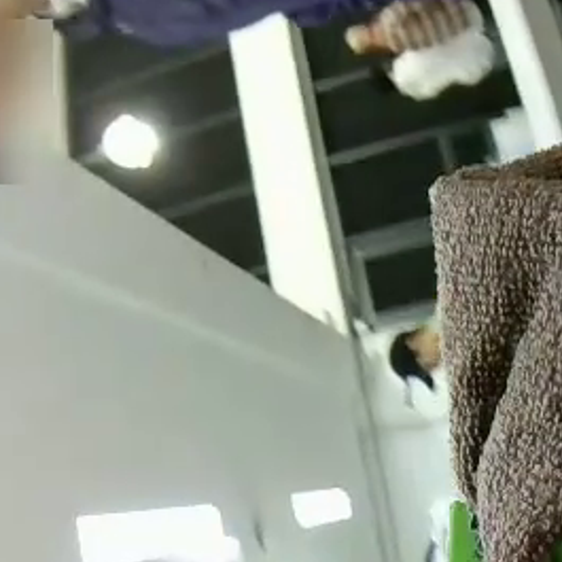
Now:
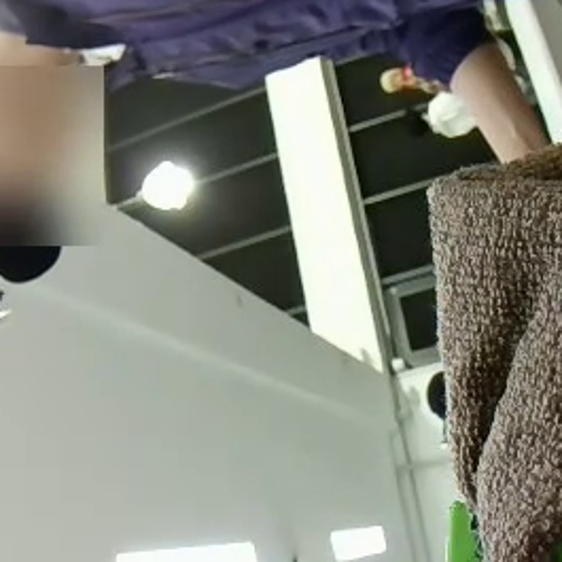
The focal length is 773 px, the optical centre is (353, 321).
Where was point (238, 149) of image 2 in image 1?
[202, 106]
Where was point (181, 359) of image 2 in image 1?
[144, 320]
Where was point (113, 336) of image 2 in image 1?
[75, 297]
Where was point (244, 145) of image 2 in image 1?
[208, 102]
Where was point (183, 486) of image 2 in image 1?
[146, 449]
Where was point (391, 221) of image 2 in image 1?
[356, 182]
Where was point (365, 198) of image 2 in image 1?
[330, 158]
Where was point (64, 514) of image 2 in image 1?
[26, 479]
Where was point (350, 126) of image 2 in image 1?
[316, 85]
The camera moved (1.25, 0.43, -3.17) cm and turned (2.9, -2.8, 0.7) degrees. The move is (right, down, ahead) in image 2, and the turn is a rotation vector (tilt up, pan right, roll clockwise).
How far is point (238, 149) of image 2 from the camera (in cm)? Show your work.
Same point in image 1: (202, 106)
Lens distortion: too large to triangulate
Estimated depth: about 680.8 cm
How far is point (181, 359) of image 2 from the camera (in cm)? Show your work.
Same point in image 1: (144, 320)
Lens distortion: too large to triangulate
Estimated depth: about 337.3 cm
